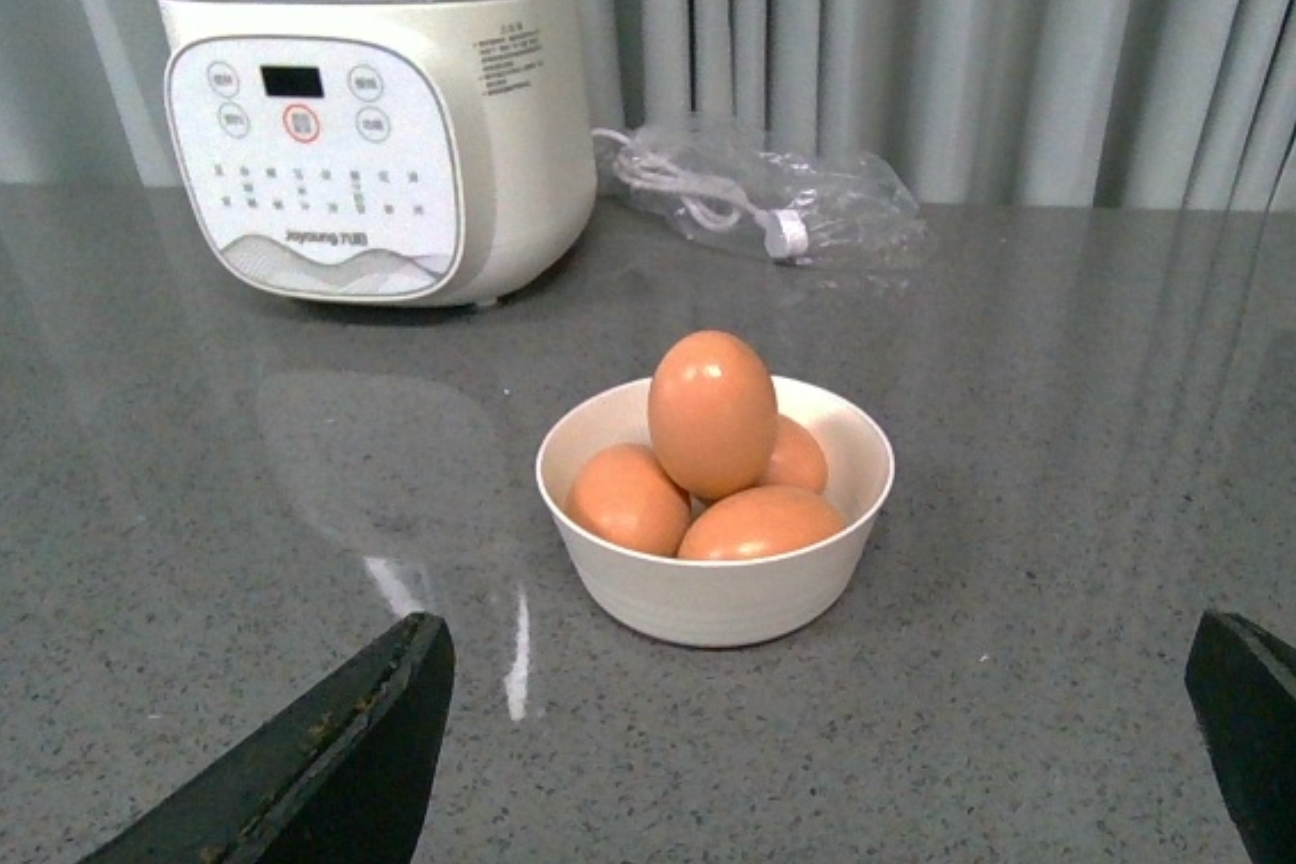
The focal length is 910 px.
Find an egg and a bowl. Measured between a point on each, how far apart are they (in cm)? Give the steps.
Egg: at (710, 395), depth ≈ 28.1 cm
Bowl: at (706, 605), depth ≈ 26.9 cm
Difference in the image plane ≈ 6.3 cm
Depth difference = 28.1 - 26.9 = 1.2 cm
Total distance = √(difference in the image plane² + depth difference²) = √(6.3² + 1.2²) = 6.4 cm
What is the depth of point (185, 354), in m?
0.48
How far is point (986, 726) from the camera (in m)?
0.26
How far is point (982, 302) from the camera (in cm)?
54.2
